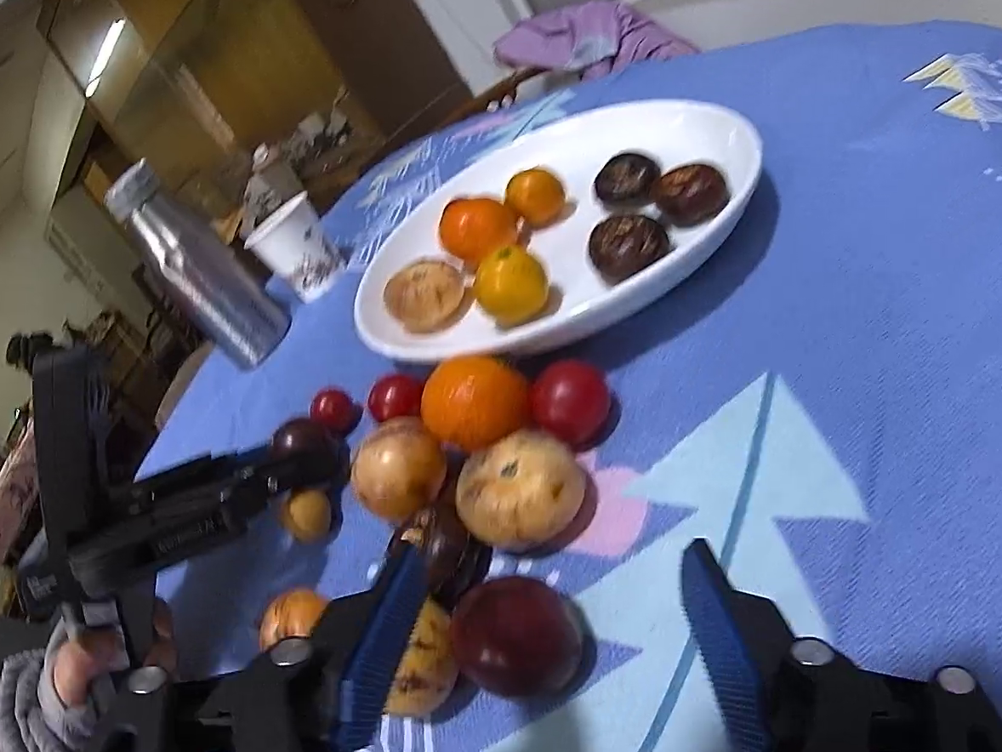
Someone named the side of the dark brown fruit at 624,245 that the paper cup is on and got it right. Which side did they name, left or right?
left

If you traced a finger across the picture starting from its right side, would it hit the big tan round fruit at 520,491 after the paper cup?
no

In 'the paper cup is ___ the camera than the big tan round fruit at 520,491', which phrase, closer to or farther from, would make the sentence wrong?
closer to

